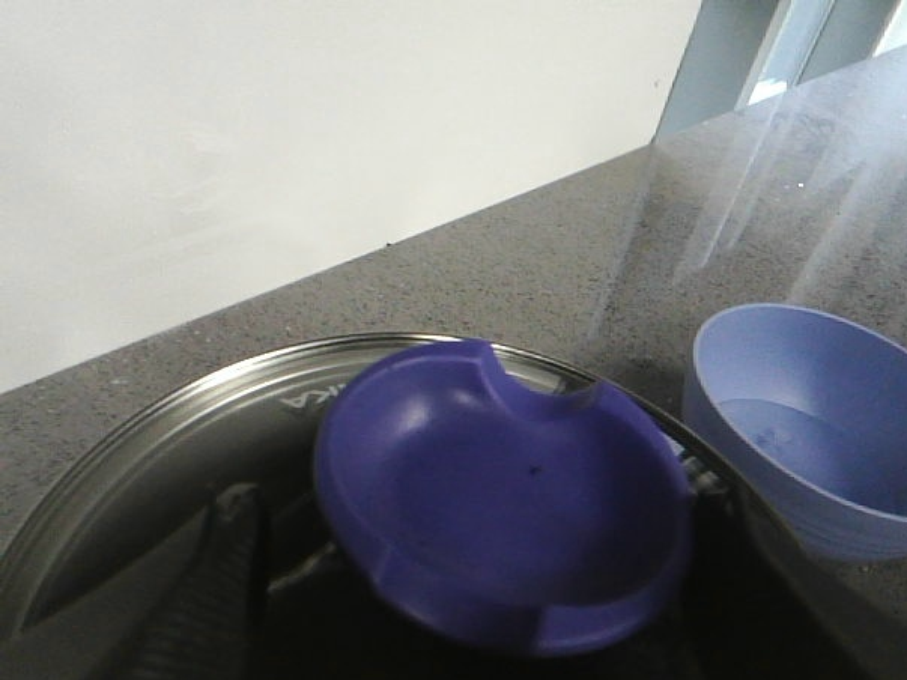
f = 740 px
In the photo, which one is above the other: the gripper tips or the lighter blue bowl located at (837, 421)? the lighter blue bowl located at (837, 421)
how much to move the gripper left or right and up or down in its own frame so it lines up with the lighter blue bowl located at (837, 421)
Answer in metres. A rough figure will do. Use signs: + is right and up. 0.20, -0.12
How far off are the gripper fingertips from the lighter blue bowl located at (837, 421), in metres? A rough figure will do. 0.36
